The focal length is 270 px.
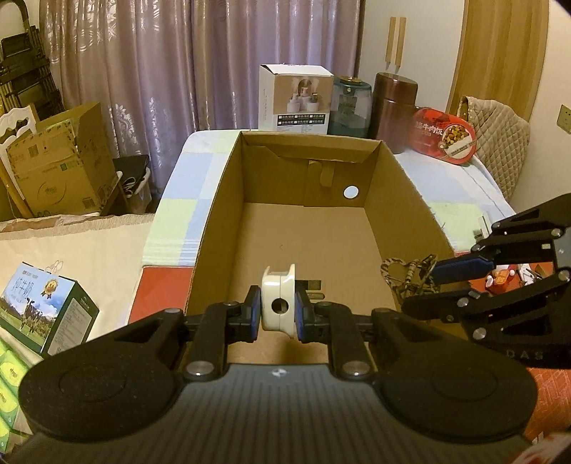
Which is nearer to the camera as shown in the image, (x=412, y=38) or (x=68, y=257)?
(x=68, y=257)

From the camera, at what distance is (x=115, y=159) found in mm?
1406

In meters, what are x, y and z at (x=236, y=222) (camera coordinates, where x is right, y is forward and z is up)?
(-0.059, 0.366, 0.006)

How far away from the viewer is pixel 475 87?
23.04 inches

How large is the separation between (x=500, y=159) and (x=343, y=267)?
2.776 feet

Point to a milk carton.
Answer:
[46,314]

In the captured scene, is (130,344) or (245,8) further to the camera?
(245,8)

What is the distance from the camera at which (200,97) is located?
49.78 inches

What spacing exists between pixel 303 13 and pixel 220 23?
423 mm

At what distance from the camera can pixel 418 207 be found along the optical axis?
0.855ft

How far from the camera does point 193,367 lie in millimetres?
60

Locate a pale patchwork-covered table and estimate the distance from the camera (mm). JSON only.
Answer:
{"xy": [460, 186], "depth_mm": 529}

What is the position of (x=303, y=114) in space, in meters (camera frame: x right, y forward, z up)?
(0.052, 0.527, 0.238)

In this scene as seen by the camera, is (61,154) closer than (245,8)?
Yes

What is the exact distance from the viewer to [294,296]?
5.50 inches

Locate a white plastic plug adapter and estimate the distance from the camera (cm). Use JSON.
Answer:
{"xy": [278, 303], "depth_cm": 14.5}

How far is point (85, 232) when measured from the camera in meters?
0.746

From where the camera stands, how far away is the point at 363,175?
1.303ft

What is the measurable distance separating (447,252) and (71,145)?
1055 mm

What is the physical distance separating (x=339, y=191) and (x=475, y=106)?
601mm
